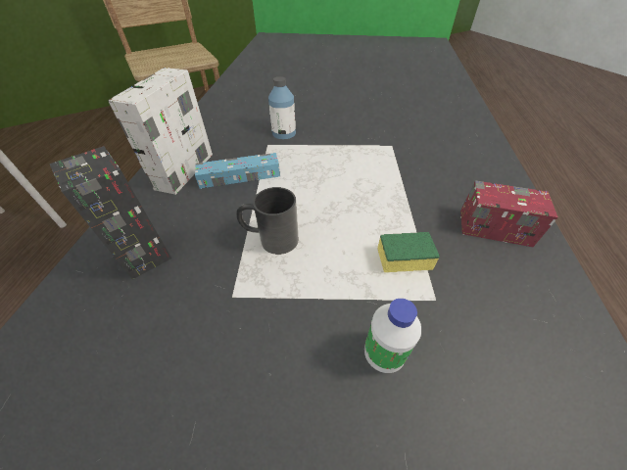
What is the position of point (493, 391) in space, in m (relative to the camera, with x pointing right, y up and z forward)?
(0.232, -0.201, 0.386)

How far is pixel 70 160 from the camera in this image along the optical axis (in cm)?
40.8

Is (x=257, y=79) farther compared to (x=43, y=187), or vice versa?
(x=43, y=187)

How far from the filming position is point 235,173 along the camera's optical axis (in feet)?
2.164

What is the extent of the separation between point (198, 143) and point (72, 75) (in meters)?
2.182

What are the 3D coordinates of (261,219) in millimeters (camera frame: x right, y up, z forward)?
(-85, 25, 484)

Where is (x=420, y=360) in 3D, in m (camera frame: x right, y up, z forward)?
(0.148, -0.173, 0.412)

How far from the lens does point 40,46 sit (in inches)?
75.62

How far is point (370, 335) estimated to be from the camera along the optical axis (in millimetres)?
372

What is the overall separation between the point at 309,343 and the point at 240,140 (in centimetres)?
58.6

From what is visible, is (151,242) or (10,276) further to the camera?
(10,276)

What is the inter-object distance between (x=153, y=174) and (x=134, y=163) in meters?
1.408

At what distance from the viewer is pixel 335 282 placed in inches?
19.61

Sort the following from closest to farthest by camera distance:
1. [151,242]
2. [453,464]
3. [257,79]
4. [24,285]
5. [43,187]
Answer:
1. [453,464]
2. [151,242]
3. [257,79]
4. [24,285]
5. [43,187]

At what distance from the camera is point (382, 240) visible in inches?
20.06

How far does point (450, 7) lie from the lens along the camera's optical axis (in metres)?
1.330

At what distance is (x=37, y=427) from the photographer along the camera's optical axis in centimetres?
36.2

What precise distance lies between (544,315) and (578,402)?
120 millimetres

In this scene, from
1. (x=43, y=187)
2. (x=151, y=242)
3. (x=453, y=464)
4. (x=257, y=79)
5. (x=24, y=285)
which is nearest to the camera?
(x=453, y=464)

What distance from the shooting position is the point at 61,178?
380 millimetres

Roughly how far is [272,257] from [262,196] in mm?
109

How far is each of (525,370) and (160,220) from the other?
0.659m

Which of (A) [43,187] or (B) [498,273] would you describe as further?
(A) [43,187]
